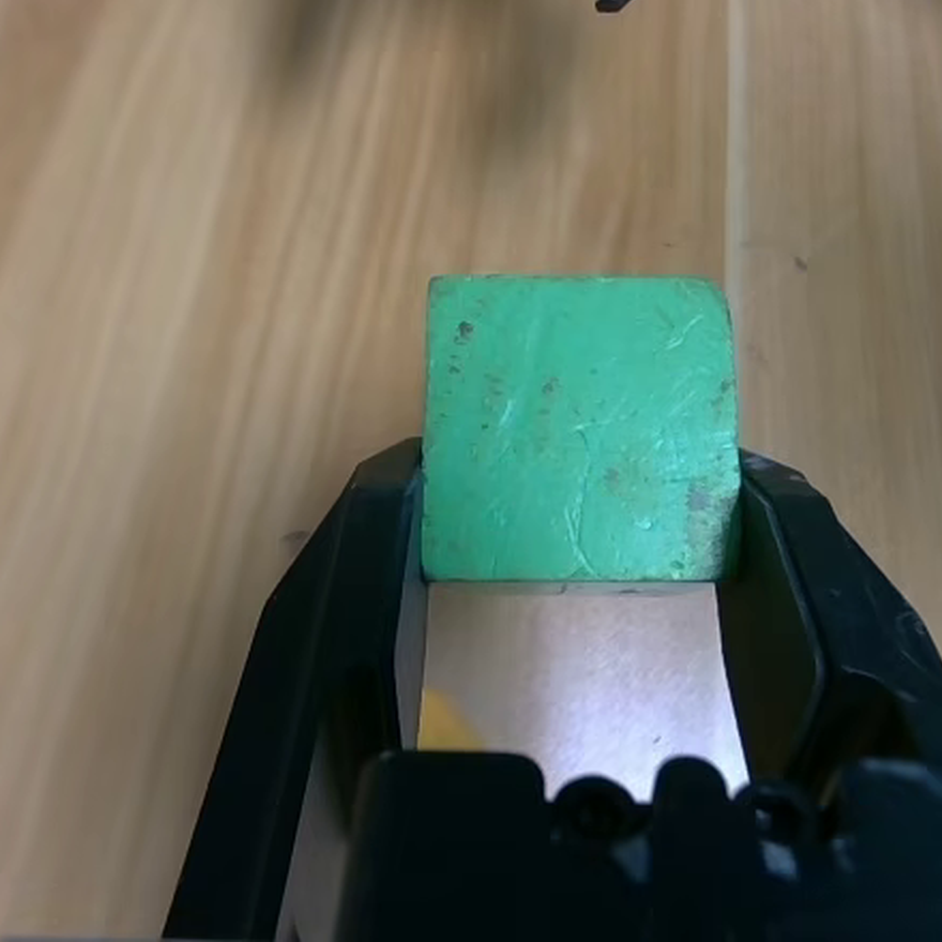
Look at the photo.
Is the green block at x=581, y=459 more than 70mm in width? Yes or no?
no
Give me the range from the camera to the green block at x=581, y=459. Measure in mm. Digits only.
106
